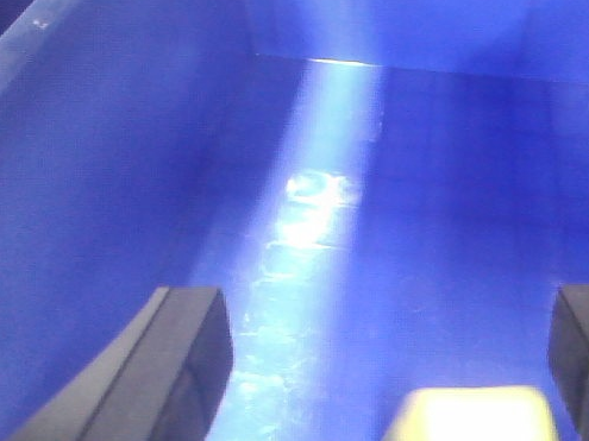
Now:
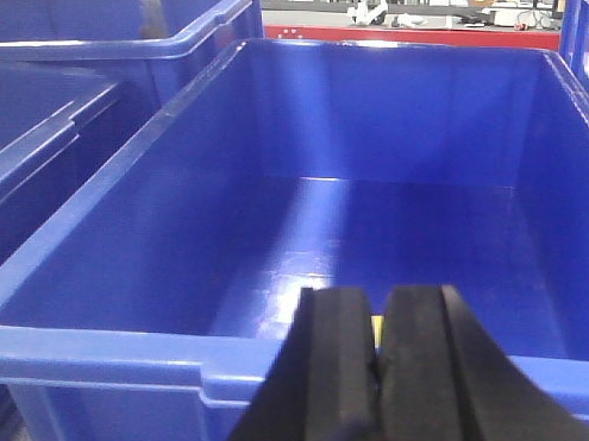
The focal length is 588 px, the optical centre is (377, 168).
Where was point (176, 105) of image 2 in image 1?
out of view
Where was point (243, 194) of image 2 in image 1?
[222, 94]
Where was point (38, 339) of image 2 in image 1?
out of view
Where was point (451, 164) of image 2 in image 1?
[531, 49]
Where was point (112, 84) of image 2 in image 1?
out of view
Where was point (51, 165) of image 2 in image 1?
out of view
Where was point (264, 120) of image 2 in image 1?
out of view
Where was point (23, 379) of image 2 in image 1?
out of view
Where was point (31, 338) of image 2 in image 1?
out of view
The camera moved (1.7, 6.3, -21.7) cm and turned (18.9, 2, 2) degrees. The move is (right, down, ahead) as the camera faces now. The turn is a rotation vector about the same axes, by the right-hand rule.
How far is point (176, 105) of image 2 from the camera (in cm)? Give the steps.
Match in image 1: out of view, so can't triangulate
Estimated depth ≈ 48.6 cm
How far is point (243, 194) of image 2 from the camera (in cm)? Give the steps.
Match in image 1: (222, 94)
Lens distortion: small
Corrected for the turn = (222, 94) rotated by (-18.9, -2, -2) degrees = (198, 296)
Parallax in y = 296 − 194 = 102 px
Pixels from centre = 296 − 168 = 128 px
Depth = (focal length × move down − pixels from centre × move ahead) / parallax = (588 × 6.3 − 128 × (-21.7)) / 102 = (3704.4 − (-2777.6)) / 102 = 6482 / 102 = 63.5 cm
